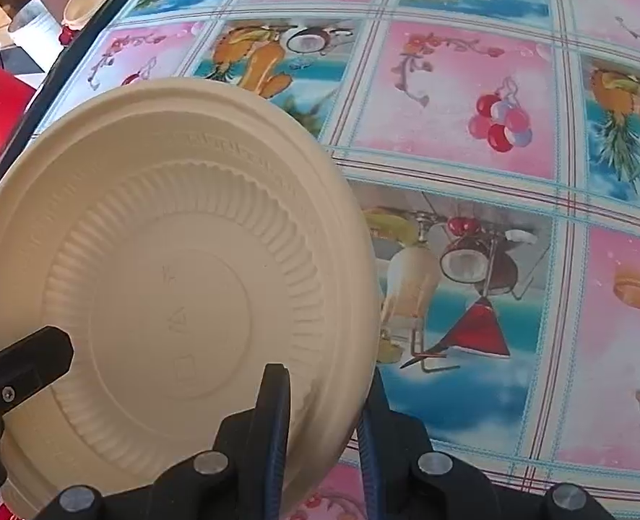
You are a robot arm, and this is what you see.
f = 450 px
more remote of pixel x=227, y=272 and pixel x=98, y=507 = pixel x=227, y=272
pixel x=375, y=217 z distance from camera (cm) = 23.9
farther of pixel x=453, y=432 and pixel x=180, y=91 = pixel x=453, y=432
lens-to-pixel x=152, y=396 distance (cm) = 14.8
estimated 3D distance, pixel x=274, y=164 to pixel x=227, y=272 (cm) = 4.7
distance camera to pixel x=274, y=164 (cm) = 12.4
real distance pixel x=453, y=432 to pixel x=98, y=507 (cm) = 16.7
